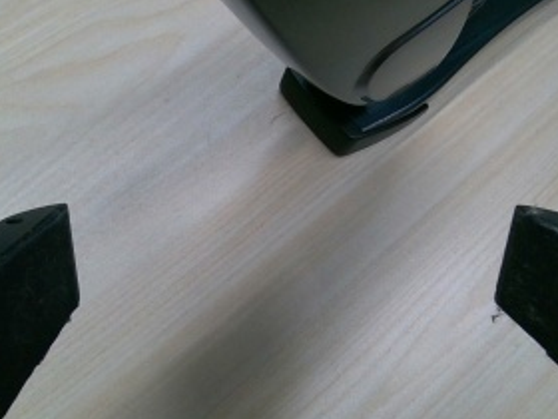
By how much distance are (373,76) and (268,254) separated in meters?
0.078

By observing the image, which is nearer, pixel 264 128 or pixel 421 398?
pixel 421 398

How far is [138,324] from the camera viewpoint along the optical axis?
0.502ft

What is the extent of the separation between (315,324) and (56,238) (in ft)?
0.348

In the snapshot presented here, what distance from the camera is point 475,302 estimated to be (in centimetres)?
17.6

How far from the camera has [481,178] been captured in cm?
19.5

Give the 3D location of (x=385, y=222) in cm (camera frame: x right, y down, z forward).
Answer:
(4.4, 0.5, 18.1)

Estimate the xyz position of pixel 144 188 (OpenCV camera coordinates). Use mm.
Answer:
(-54, -8, 170)

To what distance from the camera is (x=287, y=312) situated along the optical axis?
163mm

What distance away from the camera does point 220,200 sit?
17.3 cm

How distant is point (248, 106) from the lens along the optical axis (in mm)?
189

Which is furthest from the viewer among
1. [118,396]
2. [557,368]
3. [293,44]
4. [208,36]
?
[208,36]

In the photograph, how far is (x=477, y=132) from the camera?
7.98 inches

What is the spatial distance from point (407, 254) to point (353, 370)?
0.051 meters

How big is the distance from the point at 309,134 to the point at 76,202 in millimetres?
100

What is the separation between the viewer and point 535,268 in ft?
0.278

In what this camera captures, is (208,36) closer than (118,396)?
No

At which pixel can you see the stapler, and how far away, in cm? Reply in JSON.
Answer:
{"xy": [363, 70], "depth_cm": 11.3}
